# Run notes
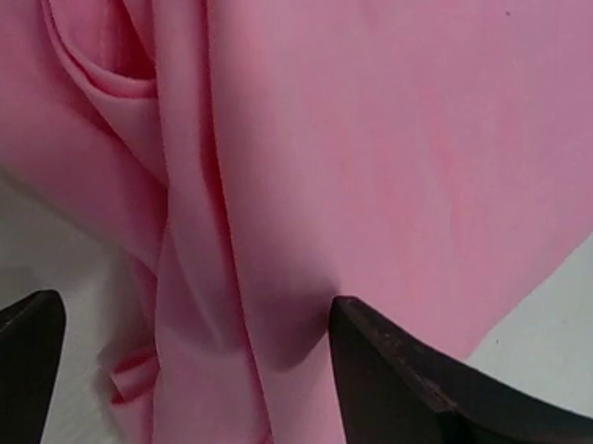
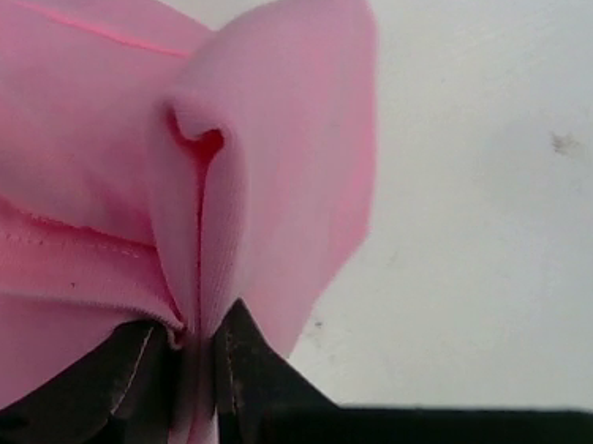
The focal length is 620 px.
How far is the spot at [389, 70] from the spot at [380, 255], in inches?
Approximately 4.3 in.
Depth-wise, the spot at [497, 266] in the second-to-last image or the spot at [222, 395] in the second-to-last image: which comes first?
I'd say the spot at [222, 395] in the second-to-last image.
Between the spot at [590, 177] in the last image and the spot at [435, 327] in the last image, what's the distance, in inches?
~5.5 in
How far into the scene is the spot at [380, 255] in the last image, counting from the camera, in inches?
The depth is 14.7 in.
